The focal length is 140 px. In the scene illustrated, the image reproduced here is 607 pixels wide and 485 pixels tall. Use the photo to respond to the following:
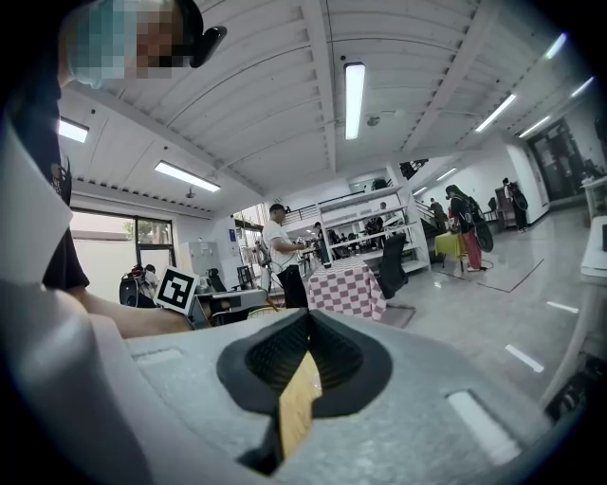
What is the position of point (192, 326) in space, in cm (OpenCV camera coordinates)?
(-17.0, 13.0, 16.1)

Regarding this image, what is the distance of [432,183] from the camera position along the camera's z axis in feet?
12.97

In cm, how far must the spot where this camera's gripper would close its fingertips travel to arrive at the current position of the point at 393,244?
146.7

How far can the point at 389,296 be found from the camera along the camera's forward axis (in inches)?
49.04

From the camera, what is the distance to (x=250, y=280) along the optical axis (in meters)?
4.62

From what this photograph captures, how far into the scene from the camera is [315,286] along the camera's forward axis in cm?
143.7

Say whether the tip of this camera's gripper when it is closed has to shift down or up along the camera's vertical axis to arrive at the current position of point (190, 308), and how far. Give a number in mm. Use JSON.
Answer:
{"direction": "down", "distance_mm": 51}

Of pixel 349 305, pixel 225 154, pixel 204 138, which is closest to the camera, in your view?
pixel 349 305

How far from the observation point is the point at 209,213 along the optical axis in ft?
13.31

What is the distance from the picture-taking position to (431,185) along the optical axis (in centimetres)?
410.5

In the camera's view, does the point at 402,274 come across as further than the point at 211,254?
No

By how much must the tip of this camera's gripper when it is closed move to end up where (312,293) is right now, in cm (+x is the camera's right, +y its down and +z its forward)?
(7.4, 50.7, 133.4)

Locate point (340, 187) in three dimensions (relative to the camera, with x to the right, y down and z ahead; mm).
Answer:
(1308, -1980, 5116)

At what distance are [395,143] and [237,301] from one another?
13.665ft

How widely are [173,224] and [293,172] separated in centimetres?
348.7

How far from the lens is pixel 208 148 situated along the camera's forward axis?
5.895 feet

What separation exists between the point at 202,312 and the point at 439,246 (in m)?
3.44

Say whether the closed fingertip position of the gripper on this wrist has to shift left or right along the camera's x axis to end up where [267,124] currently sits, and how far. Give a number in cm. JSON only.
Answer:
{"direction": "left", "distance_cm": 56.1}

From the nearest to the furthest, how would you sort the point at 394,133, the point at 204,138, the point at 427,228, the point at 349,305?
the point at 349,305, the point at 204,138, the point at 394,133, the point at 427,228

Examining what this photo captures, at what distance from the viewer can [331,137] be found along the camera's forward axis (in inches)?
84.33

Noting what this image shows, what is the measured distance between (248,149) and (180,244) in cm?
288.7

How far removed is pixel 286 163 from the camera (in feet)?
9.55

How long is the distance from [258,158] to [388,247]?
106.55 inches

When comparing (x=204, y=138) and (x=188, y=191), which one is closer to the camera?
(x=204, y=138)

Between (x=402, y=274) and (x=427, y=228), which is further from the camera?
(x=427, y=228)

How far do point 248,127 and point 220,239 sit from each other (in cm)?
374.6

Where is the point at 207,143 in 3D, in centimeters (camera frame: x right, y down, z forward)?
(-151.9, -148.2, 169.5)
